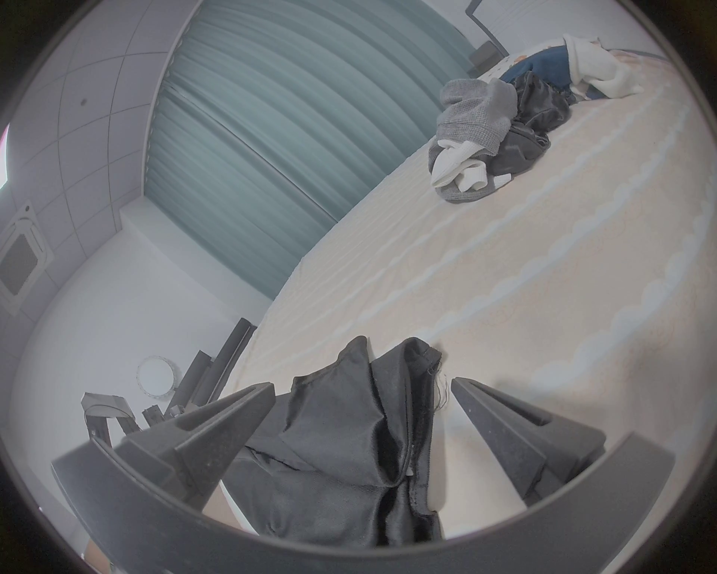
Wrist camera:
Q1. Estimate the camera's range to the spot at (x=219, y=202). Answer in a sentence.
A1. It's about 1.684 m away.

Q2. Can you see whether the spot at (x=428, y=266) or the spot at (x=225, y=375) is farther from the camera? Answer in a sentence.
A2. The spot at (x=225, y=375) is further.

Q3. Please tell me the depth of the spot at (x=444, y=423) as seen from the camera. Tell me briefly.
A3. Maybe 0.107 m.

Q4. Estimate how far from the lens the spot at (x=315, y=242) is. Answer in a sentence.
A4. It's 1.868 m away.

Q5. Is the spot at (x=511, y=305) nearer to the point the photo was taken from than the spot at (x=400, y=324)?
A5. yes

